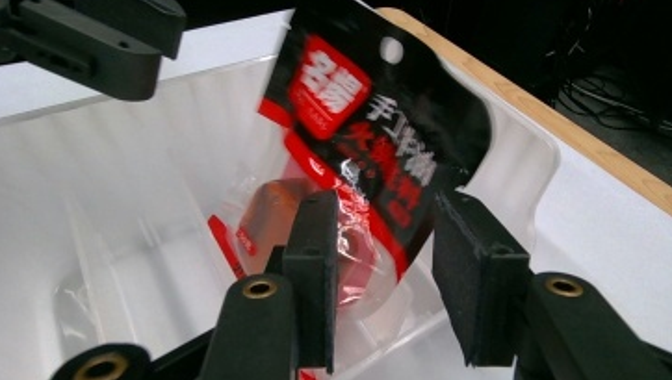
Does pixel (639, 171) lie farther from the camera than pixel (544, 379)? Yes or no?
yes

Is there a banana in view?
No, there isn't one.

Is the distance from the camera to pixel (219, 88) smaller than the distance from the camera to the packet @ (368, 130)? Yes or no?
no

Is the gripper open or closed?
The gripper is open, with a gap between its fingers.

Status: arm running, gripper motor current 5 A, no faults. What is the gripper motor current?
5 A

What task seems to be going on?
The gripper seems to be picking up or placing a packaged item in a white bin.

